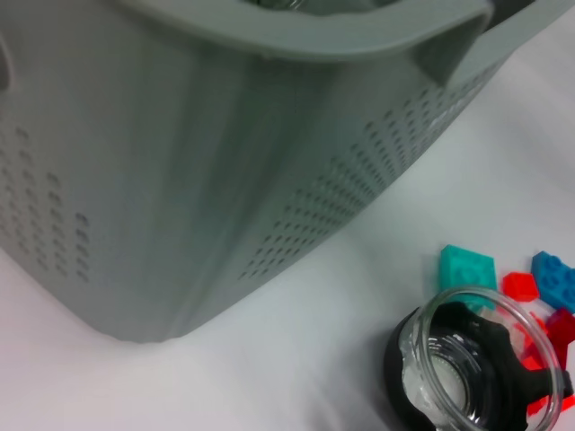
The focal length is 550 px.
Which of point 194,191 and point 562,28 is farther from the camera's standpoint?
point 562,28

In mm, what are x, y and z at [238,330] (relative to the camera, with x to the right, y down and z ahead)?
(-21, 54, 266)

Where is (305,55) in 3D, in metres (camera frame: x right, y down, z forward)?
(0.004, -0.029, 0.097)

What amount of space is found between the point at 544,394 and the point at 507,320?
0.125ft

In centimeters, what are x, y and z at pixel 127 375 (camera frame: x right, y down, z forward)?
(-6.7, 6.8, 23.9)

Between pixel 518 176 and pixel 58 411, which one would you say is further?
pixel 518 176

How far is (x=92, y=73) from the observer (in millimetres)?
118

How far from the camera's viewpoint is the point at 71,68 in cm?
12.1

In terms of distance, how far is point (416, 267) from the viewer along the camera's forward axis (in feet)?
1.06

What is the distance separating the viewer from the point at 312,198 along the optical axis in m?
0.19

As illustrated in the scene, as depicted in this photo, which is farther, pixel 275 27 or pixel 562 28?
pixel 562 28

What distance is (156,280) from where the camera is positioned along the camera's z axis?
0.18m

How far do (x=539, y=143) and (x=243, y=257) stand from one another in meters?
0.33

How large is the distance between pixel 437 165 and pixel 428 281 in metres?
0.10

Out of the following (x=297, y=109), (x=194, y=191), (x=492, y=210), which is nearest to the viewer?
(x=297, y=109)

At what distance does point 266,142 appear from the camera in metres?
0.13

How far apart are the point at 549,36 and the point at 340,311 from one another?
39.9 cm

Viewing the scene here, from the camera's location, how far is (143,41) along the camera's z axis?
104mm

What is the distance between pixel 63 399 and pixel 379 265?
0.582ft

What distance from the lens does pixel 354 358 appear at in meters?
0.28

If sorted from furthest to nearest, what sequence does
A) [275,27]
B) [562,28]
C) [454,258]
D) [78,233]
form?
[562,28] > [454,258] > [78,233] > [275,27]

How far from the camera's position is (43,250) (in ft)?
0.68

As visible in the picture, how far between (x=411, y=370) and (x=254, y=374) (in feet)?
0.24
